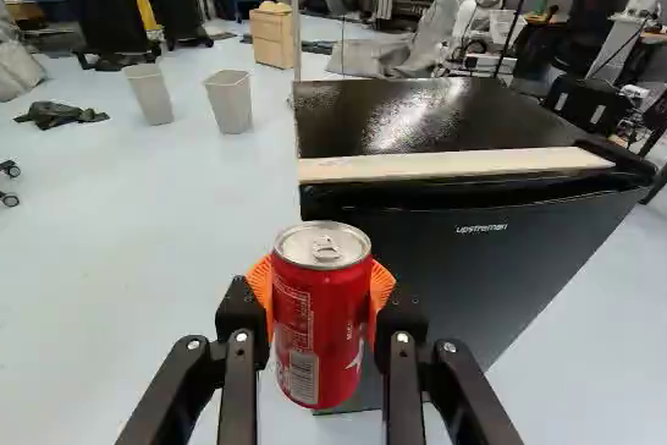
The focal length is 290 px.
[request] If the bins at pixel (230, 102) were knocked straight sideways toward the closer of the photo's left and right edges, which edge would it head for, left or right?
a) right
b) left
[reply] b) left
[request] Someone facing the camera is told to glance toward the bins at pixel (230, 102). With 12 o'clock straight ahead, should they glance nearer 3 o'clock or 9 o'clock?
a) 3 o'clock
b) 9 o'clock
[reply] a) 3 o'clock
